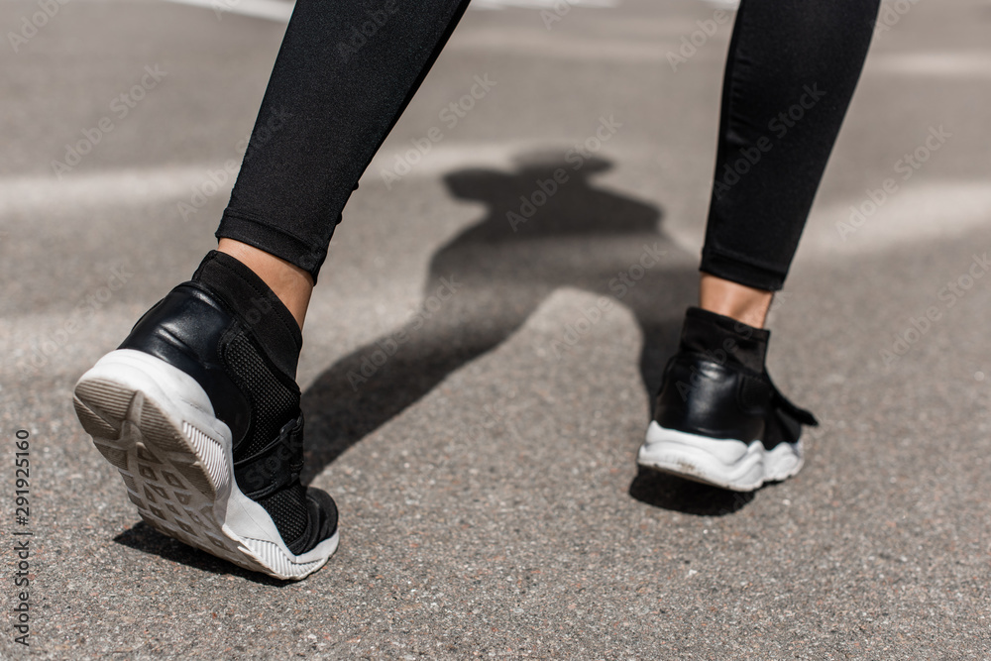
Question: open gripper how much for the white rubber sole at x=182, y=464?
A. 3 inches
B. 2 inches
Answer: A

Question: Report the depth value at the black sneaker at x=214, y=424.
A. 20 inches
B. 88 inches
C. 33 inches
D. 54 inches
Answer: C

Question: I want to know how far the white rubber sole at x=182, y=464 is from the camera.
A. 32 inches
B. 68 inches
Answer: A

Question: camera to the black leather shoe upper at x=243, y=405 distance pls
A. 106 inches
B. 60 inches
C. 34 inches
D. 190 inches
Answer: C

